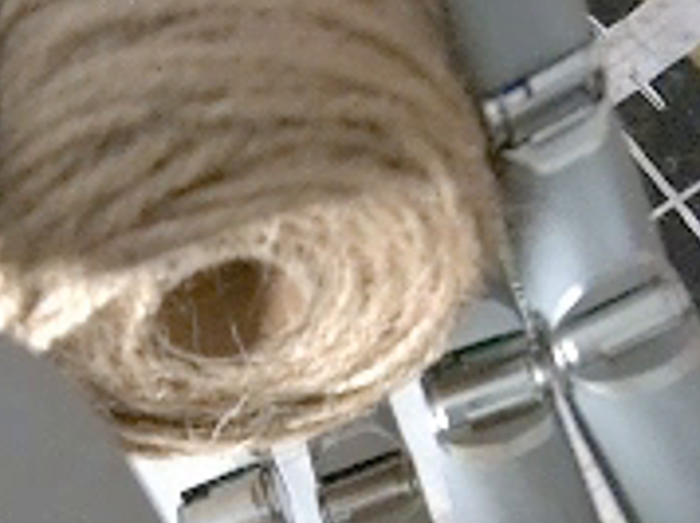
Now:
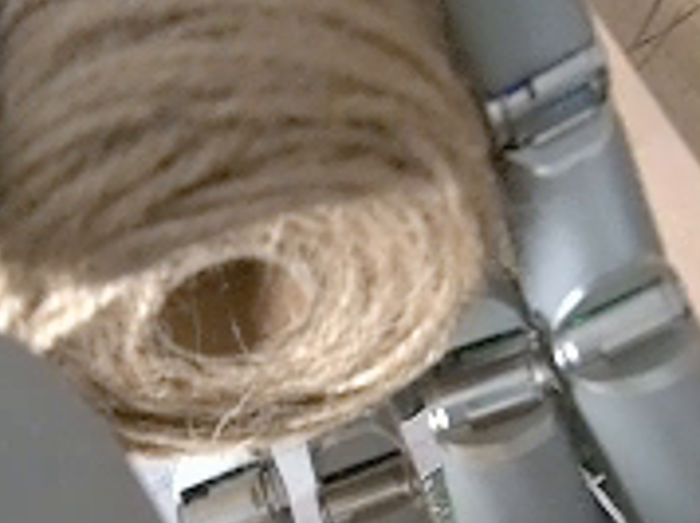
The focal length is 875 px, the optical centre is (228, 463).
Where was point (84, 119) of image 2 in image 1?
moved
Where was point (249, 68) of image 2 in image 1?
moved
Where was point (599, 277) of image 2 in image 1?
moved
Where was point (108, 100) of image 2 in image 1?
moved
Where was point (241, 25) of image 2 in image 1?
moved
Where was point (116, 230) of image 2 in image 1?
moved
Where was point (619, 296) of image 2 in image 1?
moved
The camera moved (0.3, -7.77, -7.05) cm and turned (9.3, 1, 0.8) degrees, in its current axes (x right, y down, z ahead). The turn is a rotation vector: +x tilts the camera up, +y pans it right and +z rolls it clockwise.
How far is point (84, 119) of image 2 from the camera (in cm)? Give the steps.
In image 1: it moved, so can't triangulate
Estimated depth: about 8.8 cm
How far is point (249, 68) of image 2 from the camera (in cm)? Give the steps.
In image 1: it moved, so can't triangulate
Estimated depth: about 8.7 cm
